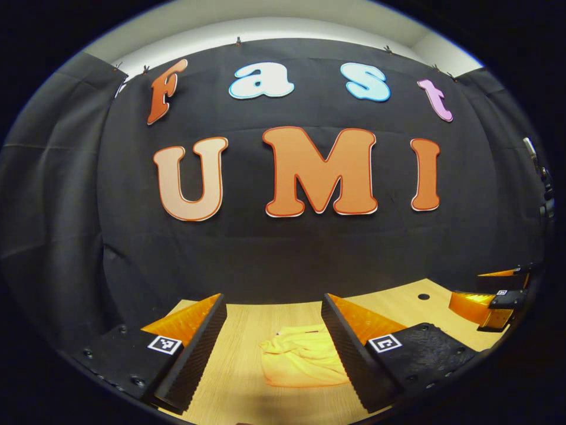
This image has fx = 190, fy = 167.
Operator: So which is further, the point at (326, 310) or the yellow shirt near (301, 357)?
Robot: The yellow shirt near (301, 357)
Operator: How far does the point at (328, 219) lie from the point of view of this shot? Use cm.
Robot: 58.3 centimeters
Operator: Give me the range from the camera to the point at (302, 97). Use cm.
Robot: 50.3 centimeters
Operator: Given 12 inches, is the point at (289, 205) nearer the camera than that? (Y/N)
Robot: N
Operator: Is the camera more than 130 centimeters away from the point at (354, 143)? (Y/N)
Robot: N
